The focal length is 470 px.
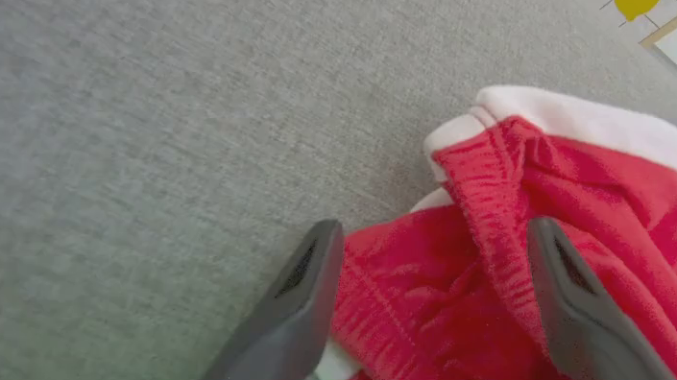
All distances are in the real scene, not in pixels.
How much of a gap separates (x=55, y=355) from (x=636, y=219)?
0.443ft

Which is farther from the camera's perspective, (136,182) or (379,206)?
(379,206)

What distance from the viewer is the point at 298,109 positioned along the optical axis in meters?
0.125

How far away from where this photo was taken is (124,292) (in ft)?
0.312

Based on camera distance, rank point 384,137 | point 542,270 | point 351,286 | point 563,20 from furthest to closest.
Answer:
point 563,20
point 384,137
point 351,286
point 542,270

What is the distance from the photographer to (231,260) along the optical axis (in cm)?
10.4

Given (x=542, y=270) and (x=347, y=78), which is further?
(x=347, y=78)

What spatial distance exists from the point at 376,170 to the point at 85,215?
6.6 cm

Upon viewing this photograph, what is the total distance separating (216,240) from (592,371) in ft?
0.253

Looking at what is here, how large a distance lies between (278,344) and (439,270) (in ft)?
0.168

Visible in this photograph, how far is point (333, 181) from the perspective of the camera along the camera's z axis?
121 mm

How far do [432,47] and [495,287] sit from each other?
8.9cm

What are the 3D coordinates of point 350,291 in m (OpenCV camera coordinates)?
(0.003, 0.023, 0.108)

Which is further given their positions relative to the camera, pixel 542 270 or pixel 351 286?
pixel 351 286

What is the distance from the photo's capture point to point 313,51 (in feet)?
0.442

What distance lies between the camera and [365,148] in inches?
5.08

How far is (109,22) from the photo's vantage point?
0.377ft

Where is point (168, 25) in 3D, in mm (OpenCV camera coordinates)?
(-40, -39, 120)

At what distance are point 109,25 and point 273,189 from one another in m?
0.051

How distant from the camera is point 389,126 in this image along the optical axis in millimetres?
135

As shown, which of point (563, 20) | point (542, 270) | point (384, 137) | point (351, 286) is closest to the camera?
point (542, 270)

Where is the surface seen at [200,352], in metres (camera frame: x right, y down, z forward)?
(-0.027, 0.032, 0.096)

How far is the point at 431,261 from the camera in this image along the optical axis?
0.115 m
